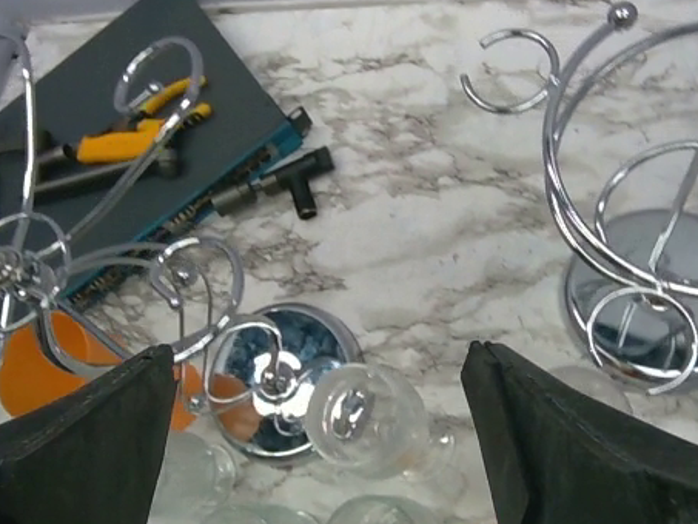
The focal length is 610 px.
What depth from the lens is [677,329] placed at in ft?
1.49

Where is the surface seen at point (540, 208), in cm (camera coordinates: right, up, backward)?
(17.0, 4.7, -53.8)

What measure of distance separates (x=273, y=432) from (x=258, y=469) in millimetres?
40

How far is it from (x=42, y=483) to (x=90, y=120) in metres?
0.68

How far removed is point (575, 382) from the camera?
47.8cm

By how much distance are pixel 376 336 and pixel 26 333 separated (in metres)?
0.28

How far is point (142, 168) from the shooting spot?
0.61 metres

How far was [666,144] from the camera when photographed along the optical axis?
1.717 ft

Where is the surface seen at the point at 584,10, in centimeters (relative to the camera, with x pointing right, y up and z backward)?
(23.2, 24.8, -59.6)

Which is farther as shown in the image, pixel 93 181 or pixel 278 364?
pixel 93 181

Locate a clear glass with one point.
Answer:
(367, 413)

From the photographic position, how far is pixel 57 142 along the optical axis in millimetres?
690

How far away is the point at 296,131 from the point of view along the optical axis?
24.49 inches

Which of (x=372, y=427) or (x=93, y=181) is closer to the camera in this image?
(x=372, y=427)

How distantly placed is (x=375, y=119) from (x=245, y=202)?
0.16m

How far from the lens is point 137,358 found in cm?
13.2

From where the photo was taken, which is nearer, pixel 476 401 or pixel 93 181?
pixel 476 401

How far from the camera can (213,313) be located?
0.60 meters
